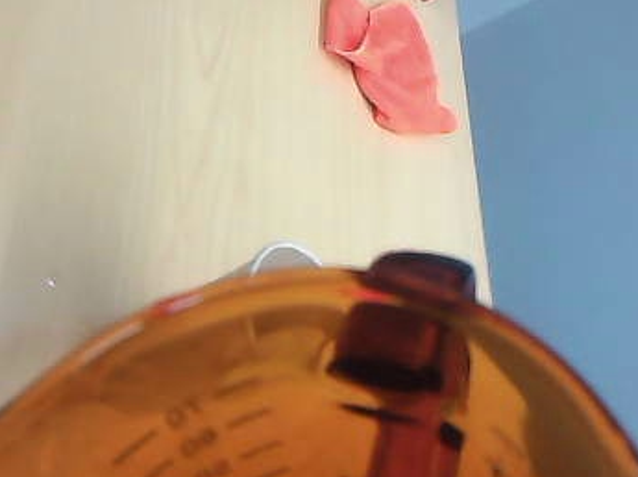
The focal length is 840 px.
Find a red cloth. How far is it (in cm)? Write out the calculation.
Location: (380, 41)
Edges: (357, 0), (410, 132)
Apparent size = √((410 − 357)² + (132 − 0)²) = 142 px
Real size ≈ 12.3 cm
Depth = focal length × real size ÷ apparent size = 840 × 12.3 ÷ 142 = 72.8 cm
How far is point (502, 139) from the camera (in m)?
2.31
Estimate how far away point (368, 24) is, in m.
0.72
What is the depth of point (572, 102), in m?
2.23
